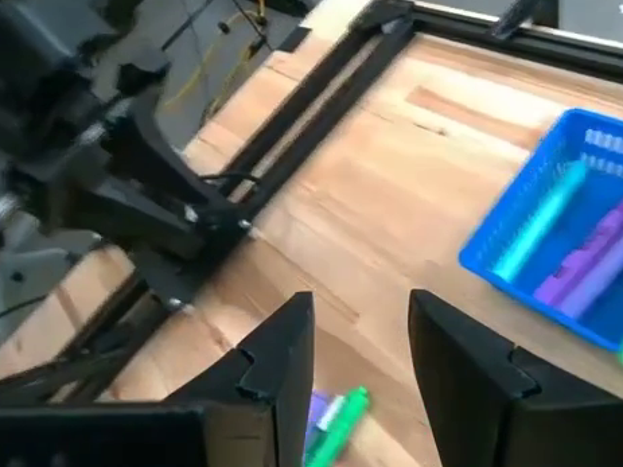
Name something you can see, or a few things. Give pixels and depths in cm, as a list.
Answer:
- green marker (343, 420): 33.7 cm

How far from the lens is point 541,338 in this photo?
0.316 metres

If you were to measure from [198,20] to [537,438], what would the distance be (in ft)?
9.693

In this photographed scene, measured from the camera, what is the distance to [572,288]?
1.007 ft

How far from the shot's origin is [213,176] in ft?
1.706

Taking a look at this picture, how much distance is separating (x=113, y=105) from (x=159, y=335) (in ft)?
0.892

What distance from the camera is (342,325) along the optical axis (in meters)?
0.389

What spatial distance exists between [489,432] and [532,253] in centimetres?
31.0

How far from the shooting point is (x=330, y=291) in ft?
1.346

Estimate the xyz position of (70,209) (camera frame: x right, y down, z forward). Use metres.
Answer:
(-0.138, -0.014, 0.254)

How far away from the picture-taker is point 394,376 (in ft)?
1.146

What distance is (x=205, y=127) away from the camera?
2.012 ft

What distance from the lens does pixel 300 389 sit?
0.268 ft

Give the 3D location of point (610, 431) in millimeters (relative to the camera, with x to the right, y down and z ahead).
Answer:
(28, 19, 40)

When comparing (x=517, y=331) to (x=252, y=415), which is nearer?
(x=252, y=415)

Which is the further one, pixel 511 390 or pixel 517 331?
pixel 517 331

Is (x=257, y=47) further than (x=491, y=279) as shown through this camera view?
Yes

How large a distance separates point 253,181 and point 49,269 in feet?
5.640
